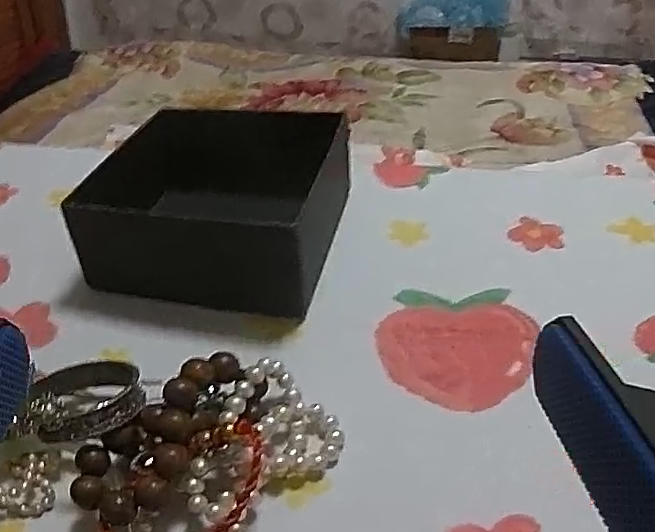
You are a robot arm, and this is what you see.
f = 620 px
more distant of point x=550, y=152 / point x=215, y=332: point x=550, y=152
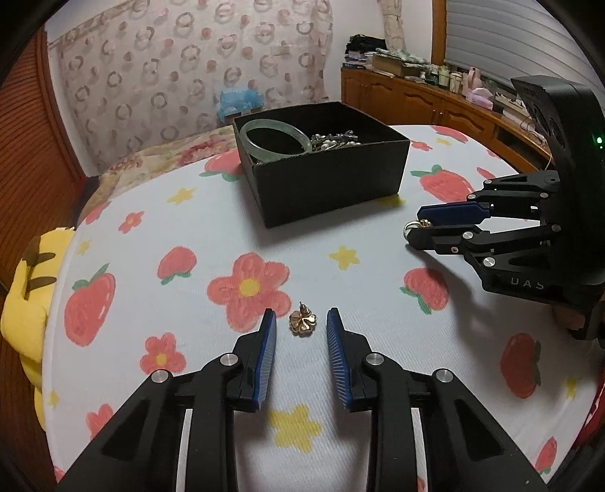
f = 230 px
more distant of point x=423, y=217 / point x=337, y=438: point x=423, y=217
